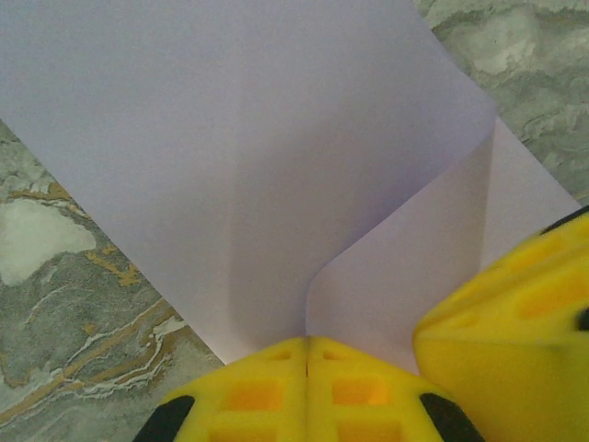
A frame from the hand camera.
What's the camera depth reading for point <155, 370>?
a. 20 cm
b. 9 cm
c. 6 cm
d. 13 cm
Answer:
b
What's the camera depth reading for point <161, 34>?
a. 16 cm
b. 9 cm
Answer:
b
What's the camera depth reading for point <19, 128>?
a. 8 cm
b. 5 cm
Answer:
a
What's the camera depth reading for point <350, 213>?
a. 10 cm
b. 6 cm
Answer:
a
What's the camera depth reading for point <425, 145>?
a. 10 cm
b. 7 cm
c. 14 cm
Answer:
a
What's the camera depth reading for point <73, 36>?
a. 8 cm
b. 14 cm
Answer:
a
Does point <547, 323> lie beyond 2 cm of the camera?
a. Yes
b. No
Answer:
a
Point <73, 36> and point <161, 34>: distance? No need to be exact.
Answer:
2 cm
